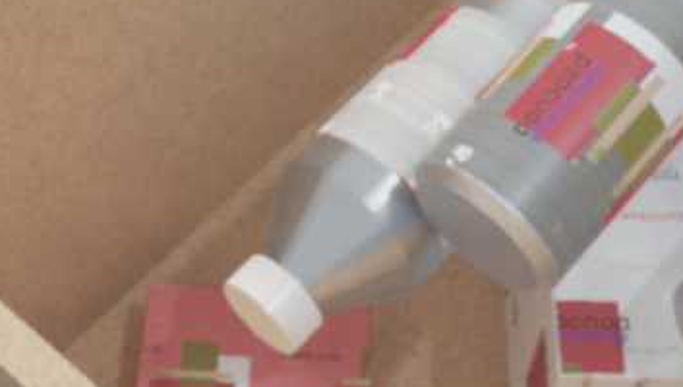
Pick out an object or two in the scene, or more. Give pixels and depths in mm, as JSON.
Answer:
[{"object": "can", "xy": [614, 82], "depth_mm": 386}]

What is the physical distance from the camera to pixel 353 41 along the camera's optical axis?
1.940ft

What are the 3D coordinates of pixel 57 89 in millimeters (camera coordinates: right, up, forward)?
(-90, 33, 428)

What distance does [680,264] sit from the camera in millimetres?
461

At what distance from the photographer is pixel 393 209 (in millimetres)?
415

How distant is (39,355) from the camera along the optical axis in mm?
307

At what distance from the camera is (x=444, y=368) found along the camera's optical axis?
54.7 cm

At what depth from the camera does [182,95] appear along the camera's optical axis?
19.55 inches

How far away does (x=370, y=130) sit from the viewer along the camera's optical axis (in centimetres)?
42.5

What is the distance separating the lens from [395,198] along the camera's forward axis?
416 millimetres
